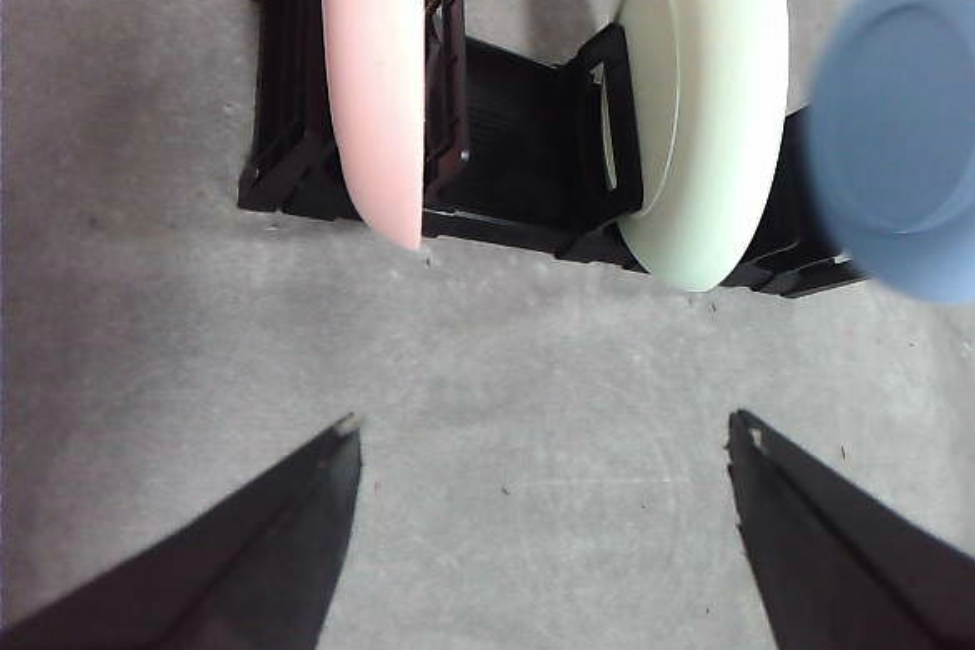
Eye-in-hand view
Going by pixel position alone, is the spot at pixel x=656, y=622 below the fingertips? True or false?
true
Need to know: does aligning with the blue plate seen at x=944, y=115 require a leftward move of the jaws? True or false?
false
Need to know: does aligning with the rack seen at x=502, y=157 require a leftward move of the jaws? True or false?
true
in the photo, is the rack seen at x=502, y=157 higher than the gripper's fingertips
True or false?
true
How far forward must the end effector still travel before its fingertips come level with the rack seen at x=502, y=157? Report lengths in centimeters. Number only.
31.0
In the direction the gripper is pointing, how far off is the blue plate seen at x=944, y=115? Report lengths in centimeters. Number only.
24.1
